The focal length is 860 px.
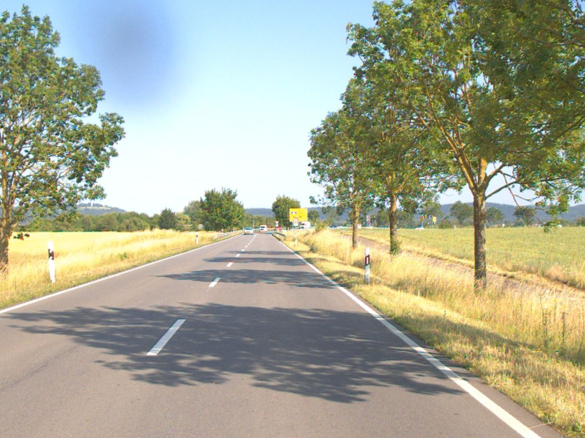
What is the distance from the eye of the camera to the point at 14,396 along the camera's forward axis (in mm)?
7706

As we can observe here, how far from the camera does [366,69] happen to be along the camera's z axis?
74.3 feet

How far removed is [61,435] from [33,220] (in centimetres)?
1992

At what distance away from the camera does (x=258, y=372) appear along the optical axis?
30.4ft

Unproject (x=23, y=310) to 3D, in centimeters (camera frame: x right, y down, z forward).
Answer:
(-495, 161, 1579)

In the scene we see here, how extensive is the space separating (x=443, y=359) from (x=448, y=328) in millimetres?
2674

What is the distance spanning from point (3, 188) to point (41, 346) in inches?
678

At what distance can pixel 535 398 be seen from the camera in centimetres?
775

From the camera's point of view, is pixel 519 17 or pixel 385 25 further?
pixel 385 25

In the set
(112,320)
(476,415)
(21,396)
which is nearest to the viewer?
(476,415)

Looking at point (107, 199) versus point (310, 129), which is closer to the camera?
point (107, 199)

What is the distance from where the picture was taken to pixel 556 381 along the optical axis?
346 inches

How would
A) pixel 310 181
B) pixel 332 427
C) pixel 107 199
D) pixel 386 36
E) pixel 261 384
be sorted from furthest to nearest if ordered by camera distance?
pixel 310 181 → pixel 107 199 → pixel 386 36 → pixel 261 384 → pixel 332 427

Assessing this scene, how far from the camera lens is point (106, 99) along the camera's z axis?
28.2 metres

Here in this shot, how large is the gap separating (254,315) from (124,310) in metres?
2.50

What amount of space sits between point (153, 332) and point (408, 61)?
10.8m

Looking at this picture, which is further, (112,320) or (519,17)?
(112,320)

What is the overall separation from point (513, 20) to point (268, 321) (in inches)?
272

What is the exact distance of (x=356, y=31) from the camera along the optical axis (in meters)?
21.2

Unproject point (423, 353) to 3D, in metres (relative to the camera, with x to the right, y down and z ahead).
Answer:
(1.61, 1.59, 10.63)

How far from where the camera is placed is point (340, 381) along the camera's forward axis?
8.70 meters

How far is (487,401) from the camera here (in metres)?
7.82

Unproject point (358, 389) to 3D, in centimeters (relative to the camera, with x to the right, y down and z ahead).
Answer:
(64, 156, 829)
